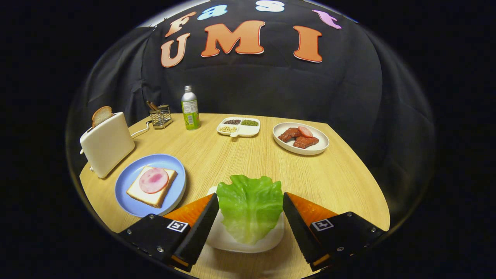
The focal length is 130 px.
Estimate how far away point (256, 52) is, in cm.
50.6
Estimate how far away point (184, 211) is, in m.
0.093
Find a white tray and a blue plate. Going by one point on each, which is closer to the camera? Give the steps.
White tray: at (247, 131), depth: about 47.2 cm
Blue plate: at (164, 161), depth: about 27.9 cm
Depths: 27.9 < 47.2
Answer: blue plate
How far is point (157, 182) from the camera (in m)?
0.204
